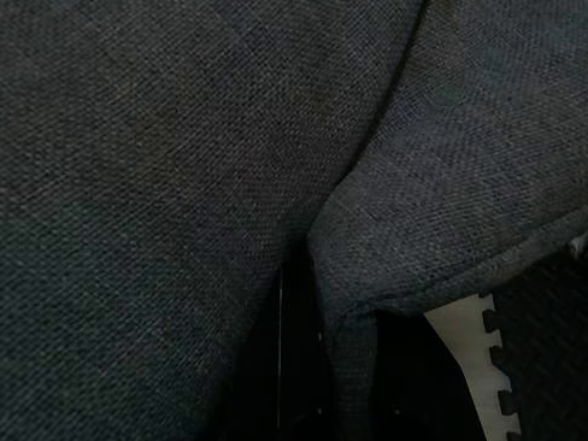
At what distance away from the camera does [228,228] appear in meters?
0.075

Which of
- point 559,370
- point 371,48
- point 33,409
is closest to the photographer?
point 33,409

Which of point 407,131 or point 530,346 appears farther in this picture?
point 530,346

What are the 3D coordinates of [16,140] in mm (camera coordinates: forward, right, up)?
(63, -36, 11)

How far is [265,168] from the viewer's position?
78 millimetres

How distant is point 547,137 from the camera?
7.2cm

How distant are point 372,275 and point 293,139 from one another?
0.086ft

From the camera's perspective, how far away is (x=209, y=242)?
73mm

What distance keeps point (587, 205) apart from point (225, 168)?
5.4 centimetres

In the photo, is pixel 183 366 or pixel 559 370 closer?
pixel 183 366

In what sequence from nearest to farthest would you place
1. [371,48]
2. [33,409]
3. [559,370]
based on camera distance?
[33,409], [371,48], [559,370]

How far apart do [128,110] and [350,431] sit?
0.175ft

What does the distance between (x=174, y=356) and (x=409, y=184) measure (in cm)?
4.2

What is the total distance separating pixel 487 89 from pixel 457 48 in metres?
0.012

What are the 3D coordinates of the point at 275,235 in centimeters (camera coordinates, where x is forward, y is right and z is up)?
(8.0, -0.3, -0.2)

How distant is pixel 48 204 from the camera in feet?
0.208

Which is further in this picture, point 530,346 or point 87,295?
point 530,346

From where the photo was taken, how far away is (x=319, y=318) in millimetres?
72

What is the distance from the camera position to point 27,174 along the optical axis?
0.207 ft

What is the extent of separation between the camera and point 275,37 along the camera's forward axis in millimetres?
77

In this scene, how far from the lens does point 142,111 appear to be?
0.068 metres

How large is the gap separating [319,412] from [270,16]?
0.059 metres

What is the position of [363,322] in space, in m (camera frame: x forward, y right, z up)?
(0.069, 0.009, -0.014)
